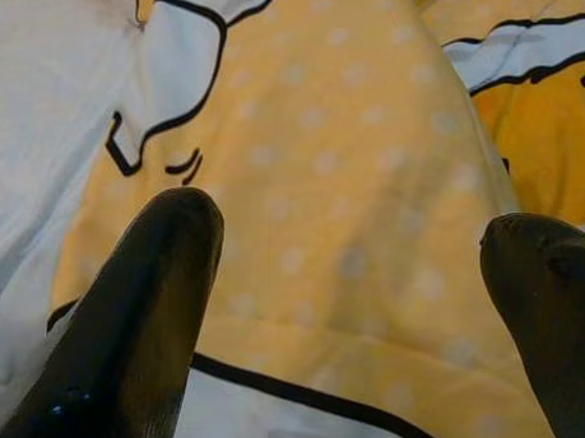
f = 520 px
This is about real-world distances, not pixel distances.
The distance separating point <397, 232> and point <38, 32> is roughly 399 millimeters.
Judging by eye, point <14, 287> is 279 millimeters from the camera.
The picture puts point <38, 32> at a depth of 449 millimeters.
